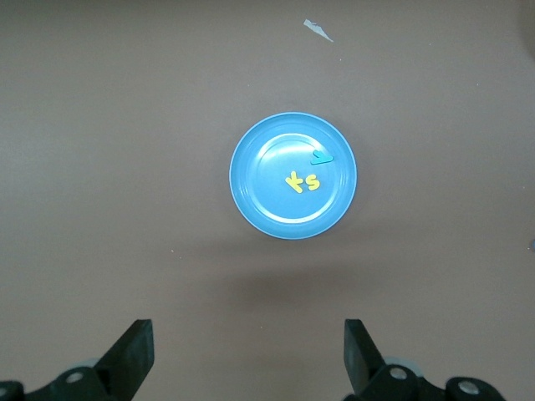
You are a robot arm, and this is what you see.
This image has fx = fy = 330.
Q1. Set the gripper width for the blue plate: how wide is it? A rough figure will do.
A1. 8 inches

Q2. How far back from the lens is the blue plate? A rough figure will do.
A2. 20 inches

